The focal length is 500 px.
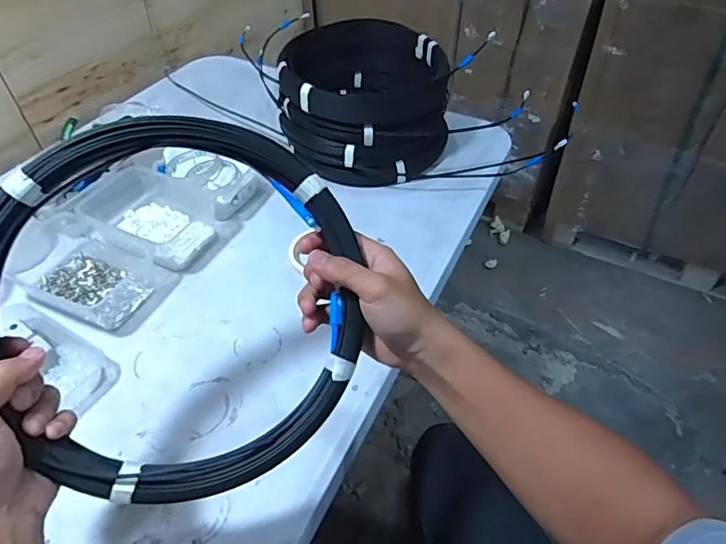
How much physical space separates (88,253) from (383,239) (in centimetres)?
42.2

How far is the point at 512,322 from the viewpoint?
1.491 m

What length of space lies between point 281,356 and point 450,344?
0.271 meters

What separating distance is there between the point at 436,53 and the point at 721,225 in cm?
104.1

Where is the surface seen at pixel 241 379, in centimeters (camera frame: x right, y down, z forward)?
(-14.2, 12.7, 59.0)

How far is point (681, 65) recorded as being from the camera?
3.680ft

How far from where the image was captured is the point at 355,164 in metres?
0.782

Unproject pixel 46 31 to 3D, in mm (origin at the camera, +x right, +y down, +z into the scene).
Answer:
(-598, -456, 944)

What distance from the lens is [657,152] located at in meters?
1.299

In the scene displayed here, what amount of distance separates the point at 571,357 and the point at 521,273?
1.141 ft

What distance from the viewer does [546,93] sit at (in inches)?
54.43

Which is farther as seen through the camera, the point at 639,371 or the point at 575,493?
the point at 639,371

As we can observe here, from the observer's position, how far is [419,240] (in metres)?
0.735

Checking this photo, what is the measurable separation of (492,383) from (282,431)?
0.169 meters

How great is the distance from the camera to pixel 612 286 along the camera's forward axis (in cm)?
156.5

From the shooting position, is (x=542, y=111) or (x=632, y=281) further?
(x=632, y=281)

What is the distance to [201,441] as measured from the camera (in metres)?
0.538

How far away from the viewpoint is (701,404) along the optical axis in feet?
4.255

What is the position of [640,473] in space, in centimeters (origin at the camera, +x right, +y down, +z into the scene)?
(20.5, 14.9, 36.6)

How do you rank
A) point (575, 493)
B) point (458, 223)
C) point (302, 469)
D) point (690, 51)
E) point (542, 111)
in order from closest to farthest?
point (575, 493) → point (302, 469) → point (458, 223) → point (690, 51) → point (542, 111)

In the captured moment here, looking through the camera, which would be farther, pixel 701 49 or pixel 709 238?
pixel 709 238

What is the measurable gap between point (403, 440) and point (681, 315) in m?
0.949

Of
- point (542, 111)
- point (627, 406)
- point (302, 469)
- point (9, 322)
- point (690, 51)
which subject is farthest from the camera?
point (542, 111)
